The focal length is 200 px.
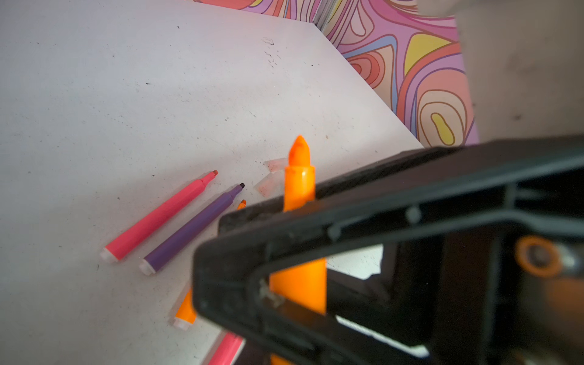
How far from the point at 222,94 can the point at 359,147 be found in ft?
0.90

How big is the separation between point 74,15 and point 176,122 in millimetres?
206

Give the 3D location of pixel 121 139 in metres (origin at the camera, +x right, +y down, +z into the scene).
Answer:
(-0.190, -0.040, 0.224)

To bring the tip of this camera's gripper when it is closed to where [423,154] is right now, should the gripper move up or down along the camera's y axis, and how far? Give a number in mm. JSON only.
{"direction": "up", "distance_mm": 58}

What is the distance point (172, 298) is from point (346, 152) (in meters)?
0.33

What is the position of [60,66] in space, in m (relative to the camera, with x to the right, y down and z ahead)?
(-0.270, -0.121, 0.235)

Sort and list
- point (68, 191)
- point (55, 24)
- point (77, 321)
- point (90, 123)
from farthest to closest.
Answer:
point (55, 24)
point (90, 123)
point (68, 191)
point (77, 321)

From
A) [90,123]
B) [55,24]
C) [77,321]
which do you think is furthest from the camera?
[55,24]

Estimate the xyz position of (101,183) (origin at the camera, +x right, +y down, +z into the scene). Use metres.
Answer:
(-0.185, 0.004, 0.195)

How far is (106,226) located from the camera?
0.18m

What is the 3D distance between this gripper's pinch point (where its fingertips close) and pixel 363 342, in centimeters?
4.7

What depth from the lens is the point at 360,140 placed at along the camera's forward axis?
0.43m

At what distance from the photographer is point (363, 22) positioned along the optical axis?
630 mm

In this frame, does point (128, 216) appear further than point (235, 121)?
No

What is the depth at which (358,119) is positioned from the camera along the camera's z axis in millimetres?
476

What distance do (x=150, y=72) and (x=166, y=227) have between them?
21.8 centimetres

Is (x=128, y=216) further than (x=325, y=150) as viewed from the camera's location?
No

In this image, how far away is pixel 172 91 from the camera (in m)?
0.29

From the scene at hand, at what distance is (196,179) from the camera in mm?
237

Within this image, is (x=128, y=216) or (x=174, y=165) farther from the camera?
(x=174, y=165)

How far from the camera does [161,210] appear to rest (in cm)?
19.5

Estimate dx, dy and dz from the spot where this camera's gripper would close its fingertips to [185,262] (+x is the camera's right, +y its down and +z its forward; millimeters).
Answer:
(-102, 23, 99)

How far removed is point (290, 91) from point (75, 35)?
1.030 feet

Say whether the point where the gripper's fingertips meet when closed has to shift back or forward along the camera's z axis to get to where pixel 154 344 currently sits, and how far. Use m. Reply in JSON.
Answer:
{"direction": "forward", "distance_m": 0.064}

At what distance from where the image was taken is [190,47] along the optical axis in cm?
35.0

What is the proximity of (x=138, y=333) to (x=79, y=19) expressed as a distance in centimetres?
38.2

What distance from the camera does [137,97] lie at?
0.26 metres
